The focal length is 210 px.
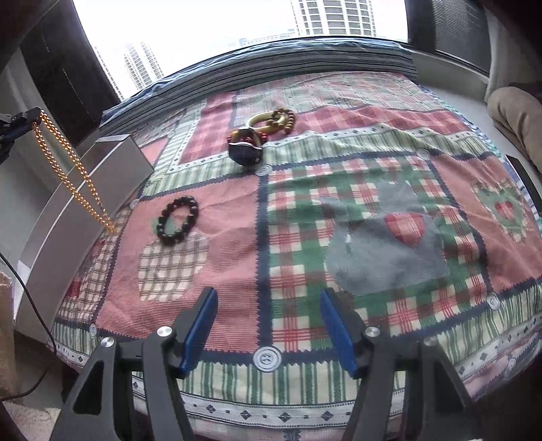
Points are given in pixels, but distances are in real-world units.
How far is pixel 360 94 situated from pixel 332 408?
55.9 cm

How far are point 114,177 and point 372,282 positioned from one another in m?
0.433

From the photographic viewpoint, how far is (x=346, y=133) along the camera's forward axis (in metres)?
0.290

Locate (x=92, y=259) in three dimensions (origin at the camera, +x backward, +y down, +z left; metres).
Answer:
(-0.284, 0.047, 0.326)

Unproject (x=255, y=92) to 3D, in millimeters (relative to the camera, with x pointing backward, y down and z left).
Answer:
(-481, -396, 33)

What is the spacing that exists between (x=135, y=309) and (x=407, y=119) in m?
0.522

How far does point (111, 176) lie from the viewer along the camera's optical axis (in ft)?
0.979

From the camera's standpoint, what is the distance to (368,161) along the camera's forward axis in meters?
0.250

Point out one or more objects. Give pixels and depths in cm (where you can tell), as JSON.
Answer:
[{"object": "dark bead bracelet", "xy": [178, 220]}, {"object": "necklace", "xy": [69, 176]}, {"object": "patchwork cloth", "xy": [372, 237], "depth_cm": 18.8}, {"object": "white box", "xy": [84, 190]}, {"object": "black cable", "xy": [37, 312]}]

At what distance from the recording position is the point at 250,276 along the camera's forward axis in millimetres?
199

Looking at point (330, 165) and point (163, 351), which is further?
point (330, 165)

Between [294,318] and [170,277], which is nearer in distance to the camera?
[294,318]

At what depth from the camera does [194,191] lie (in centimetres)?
29.9

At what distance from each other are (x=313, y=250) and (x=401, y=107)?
0.397 metres

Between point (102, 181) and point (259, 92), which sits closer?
point (102, 181)

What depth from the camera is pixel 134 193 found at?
0.350 m

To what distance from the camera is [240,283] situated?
197mm

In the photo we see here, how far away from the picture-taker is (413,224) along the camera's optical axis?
0.179m
